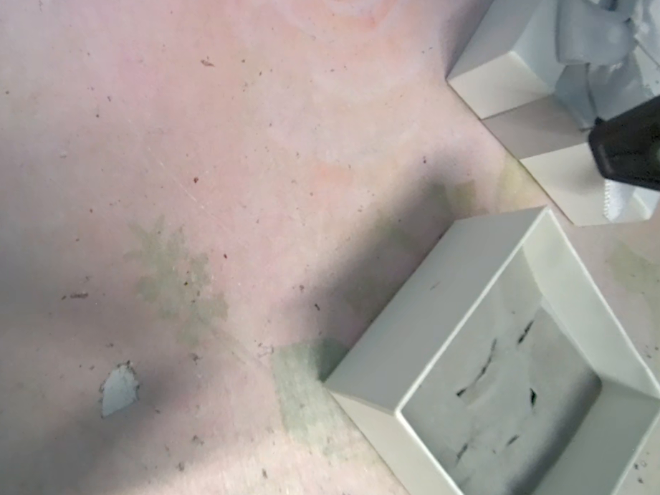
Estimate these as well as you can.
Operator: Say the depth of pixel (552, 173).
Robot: 18.6 cm
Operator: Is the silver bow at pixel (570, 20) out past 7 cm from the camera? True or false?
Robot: true
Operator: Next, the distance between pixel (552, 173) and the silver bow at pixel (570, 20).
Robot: 4.8 cm
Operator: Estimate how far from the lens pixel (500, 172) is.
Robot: 18.7 cm
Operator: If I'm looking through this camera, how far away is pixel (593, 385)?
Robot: 19.5 cm
